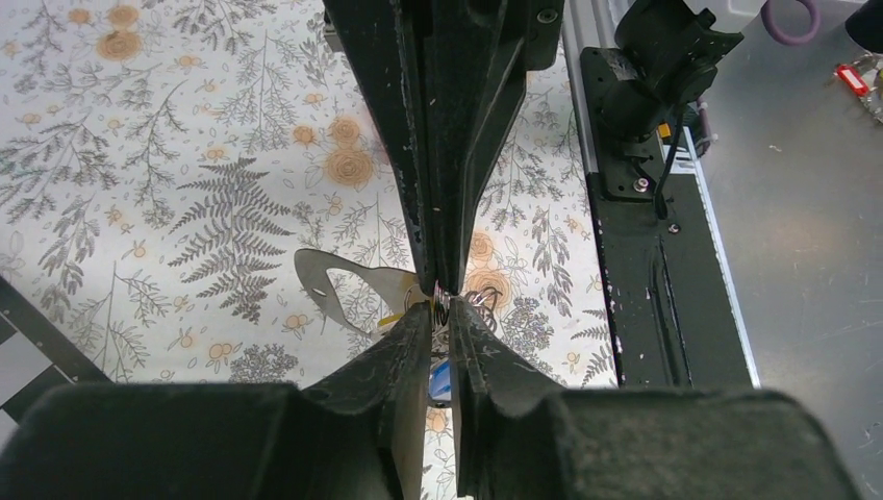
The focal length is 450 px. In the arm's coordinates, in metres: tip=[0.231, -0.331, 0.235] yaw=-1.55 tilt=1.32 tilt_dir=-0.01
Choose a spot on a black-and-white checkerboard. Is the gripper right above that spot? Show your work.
Black-and-white checkerboard: at (44, 364)
Where the gripper would land: (437, 311)
Error right in the image ≈ -0.250 m
Error up in the image ≈ 0.015 m (measured parallel to the ground, though from here the point appears below the landing spot)
Image right, in the arm's axes = (cos(yaw), sin(yaw)) = (cos(-1.55), sin(-1.55)) = (0.021, -1.000)
Image up, in the arm's axes = (-sin(yaw), cos(yaw)) = (1.000, 0.021)
Move = error right * image right + error up * image up = -0.250 * (0.021, -1.000) + 0.015 * (1.000, 0.021) = (0.010, 0.250) m
New position = tip + move = (0.231, -0.331) + (0.010, 0.250) = (0.241, -0.081) m
Distance to move = sqrt(0.010^2 + 0.250^2) = 0.250 m
Lined up (within 0.02 m)? 0.250 >= 0.02, so no
